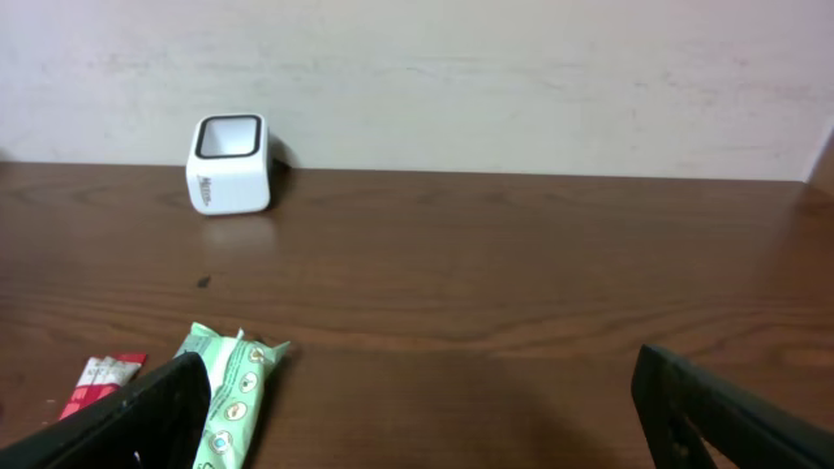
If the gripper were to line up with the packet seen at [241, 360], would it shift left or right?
Should be left.
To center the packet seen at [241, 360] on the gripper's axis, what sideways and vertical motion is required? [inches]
You'd move 4.4 inches to the left and 4.6 inches down.
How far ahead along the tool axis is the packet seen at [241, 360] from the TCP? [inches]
5.6 inches or so.
